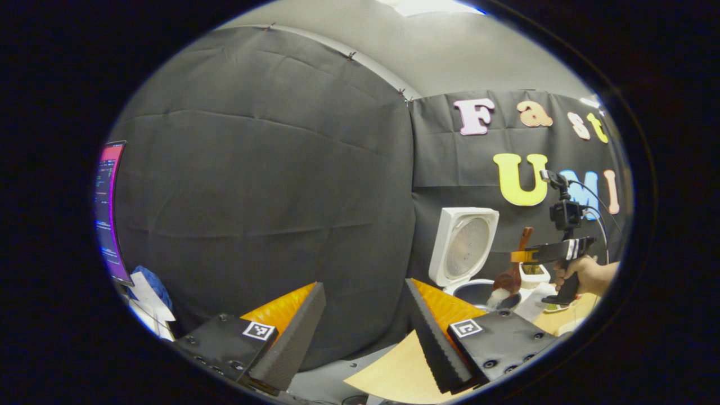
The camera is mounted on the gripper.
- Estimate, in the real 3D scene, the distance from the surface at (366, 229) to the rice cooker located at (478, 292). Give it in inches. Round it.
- Approx. 23 inches.
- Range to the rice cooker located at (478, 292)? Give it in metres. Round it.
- Approx. 0.46 metres.
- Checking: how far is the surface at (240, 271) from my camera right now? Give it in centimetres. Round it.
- Approx. 45 centimetres.
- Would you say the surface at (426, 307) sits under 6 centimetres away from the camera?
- No.
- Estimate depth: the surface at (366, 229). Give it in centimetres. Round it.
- Approx. 86 centimetres.
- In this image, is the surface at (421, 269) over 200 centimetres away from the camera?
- No.
